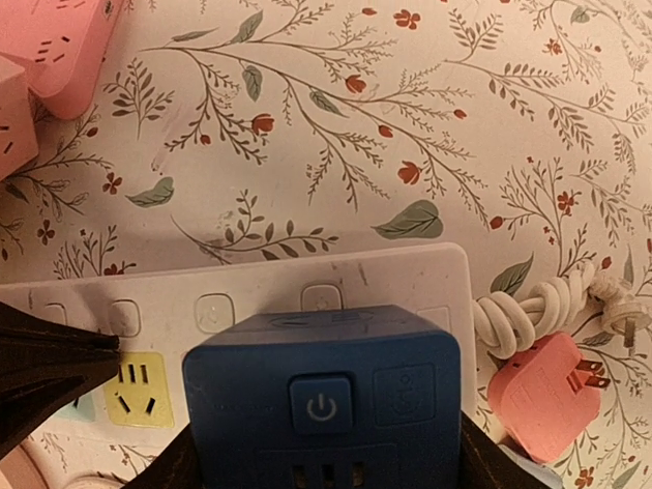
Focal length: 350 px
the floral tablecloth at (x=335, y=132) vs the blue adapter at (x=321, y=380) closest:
the blue adapter
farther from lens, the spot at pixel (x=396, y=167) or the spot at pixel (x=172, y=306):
the spot at pixel (x=396, y=167)
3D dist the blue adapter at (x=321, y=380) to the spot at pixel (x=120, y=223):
5.9 inches
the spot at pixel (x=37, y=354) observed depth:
3.4 inches
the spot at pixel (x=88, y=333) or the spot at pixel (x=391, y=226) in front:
the spot at pixel (x=88, y=333)
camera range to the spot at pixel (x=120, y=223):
6.4 inches
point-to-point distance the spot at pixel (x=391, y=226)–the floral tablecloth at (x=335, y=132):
2.1 inches
